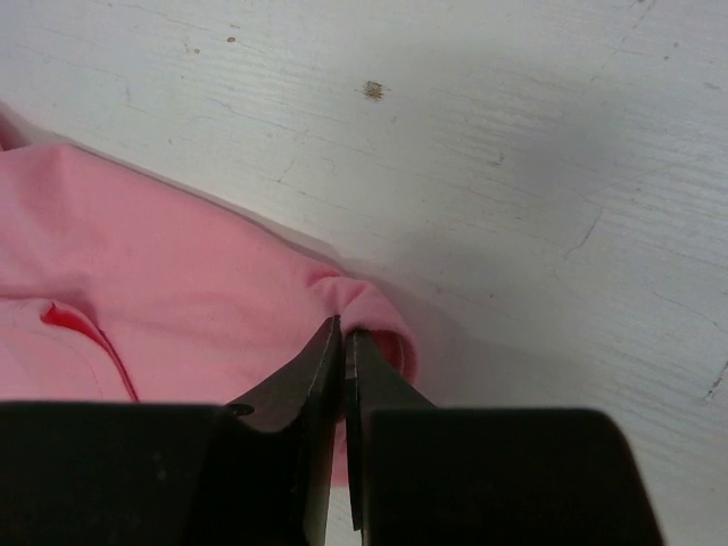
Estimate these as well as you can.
* **camera range to the surface at (x=432, y=192):** 137 mm.
* **distance camera to the surface at (x=540, y=413):** 33 mm.
* **camera-to-surface at (x=223, y=109) distance:** 158 mm.
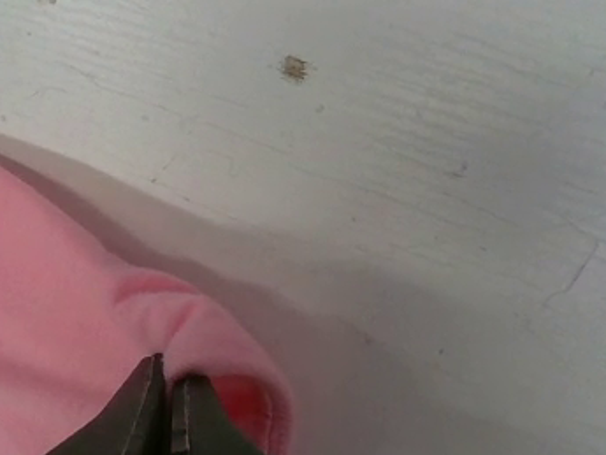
* **camera range to the surface at (x=485, y=146):** 155 mm.
* **distance camera to the surface at (x=355, y=118):** 162 mm.
* **camera-to-surface at (x=185, y=410) distance:** 106 mm.
